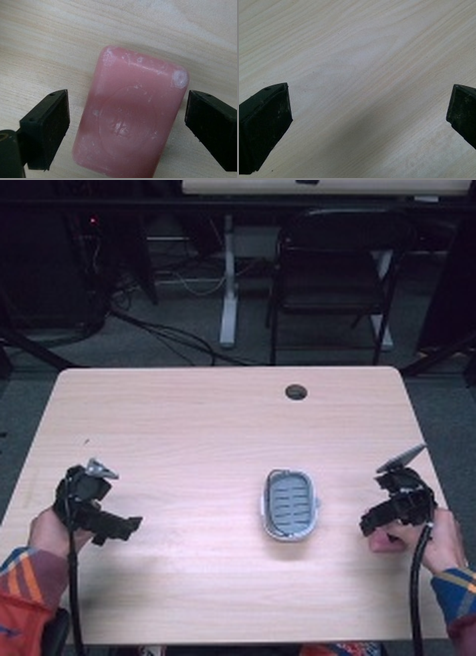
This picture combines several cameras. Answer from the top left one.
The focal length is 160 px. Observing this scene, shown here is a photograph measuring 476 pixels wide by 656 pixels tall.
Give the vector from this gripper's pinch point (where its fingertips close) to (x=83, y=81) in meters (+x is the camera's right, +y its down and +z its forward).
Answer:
(-0.032, -0.012, 0.010)

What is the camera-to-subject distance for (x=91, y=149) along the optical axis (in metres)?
0.10

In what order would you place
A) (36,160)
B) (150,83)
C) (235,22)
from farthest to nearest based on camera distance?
(235,22) → (150,83) → (36,160)

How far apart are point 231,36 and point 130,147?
0.10 metres

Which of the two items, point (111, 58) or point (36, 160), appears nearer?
point (36, 160)

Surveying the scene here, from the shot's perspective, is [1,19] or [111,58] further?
[1,19]

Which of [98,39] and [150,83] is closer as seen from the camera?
[150,83]

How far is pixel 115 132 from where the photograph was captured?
0.09 m

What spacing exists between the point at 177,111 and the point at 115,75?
41mm

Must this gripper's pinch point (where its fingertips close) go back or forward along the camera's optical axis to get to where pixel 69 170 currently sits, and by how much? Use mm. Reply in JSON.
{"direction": "forward", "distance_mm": 20}

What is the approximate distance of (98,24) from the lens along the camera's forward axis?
11.6 centimetres

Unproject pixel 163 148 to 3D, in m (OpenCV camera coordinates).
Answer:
(0.026, 0.035, 0.096)

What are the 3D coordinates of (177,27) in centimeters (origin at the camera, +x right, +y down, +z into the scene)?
(4.1, -4.3, 11.3)

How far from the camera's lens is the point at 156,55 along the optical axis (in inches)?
4.58

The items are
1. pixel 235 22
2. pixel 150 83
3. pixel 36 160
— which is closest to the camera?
pixel 36 160

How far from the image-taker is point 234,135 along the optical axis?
0.06 m

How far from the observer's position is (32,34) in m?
0.12

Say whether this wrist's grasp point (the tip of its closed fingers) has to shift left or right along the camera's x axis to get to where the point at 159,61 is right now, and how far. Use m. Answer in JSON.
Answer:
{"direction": "right", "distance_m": 0.018}

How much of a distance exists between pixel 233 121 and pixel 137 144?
49 millimetres

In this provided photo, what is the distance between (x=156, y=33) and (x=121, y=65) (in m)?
0.04

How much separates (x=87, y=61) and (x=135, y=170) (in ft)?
0.26

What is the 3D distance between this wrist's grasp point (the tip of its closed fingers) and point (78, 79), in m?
0.04

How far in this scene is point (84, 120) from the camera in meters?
0.10

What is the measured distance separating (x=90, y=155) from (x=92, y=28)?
0.09 m

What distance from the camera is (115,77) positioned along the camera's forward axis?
0.294 feet

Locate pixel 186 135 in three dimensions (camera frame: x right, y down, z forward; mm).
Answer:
(51, 35, 122)

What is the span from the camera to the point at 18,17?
12.0 centimetres
